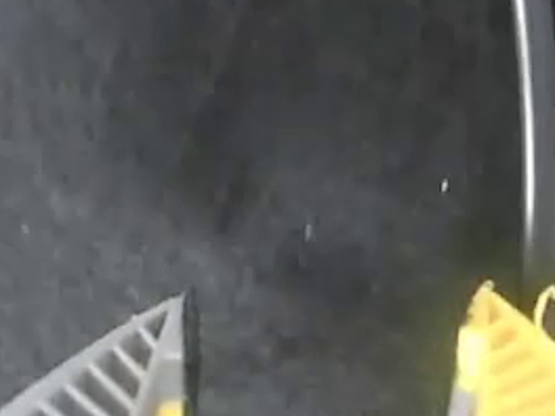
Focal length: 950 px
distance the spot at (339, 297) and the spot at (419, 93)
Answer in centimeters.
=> 3.3 centimeters.
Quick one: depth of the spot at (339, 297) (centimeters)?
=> 14.3 centimeters.
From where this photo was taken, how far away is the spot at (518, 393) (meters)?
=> 0.109 meters.
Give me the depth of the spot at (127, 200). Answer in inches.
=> 5.5 inches.
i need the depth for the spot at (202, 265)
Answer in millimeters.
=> 142 millimeters.
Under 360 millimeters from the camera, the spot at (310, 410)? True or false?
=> True.
